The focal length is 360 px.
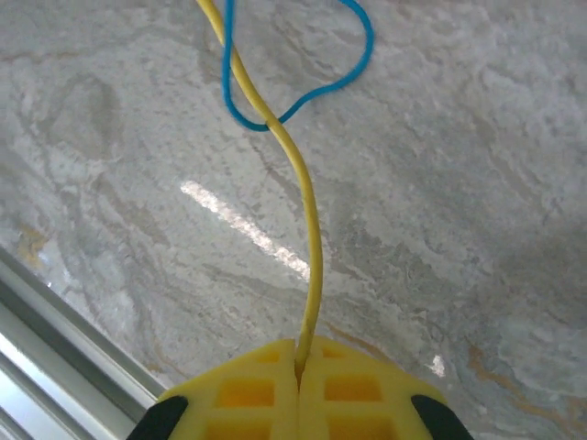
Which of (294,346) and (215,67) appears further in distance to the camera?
(215,67)

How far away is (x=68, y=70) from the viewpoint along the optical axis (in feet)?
0.415

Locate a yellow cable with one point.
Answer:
[313, 229]

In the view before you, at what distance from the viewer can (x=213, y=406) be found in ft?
0.202

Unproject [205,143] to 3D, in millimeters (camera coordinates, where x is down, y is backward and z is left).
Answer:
(-25, -114, 28)

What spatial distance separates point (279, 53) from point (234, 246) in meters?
0.060

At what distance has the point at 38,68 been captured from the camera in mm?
131

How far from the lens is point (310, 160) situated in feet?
0.343

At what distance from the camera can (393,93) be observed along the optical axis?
0.310 feet

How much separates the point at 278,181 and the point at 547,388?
0.093 meters

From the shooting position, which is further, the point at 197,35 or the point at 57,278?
the point at 57,278

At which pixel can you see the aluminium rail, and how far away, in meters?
(46,335), 0.156 meters

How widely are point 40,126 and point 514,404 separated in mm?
183

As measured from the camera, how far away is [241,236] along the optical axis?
11.6 cm

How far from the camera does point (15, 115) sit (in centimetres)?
13.8

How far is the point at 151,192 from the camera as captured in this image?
0.406 ft

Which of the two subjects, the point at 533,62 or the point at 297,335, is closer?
the point at 533,62

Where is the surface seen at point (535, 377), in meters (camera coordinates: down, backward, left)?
(0.042, -0.095, -0.064)

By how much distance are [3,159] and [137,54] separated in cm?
7.8
